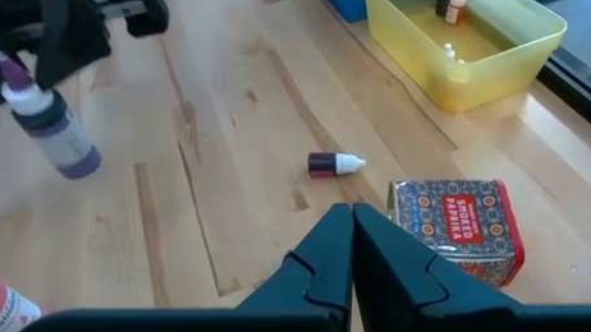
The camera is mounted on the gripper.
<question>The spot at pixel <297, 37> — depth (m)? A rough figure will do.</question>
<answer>It's 0.50 m away.</answer>
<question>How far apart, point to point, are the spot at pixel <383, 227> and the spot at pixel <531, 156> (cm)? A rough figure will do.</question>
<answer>Roughly 32 cm in a straight line.</answer>
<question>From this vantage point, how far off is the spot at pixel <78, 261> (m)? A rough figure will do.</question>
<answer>Roughly 0.33 m.</answer>
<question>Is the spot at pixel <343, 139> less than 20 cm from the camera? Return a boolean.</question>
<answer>false</answer>
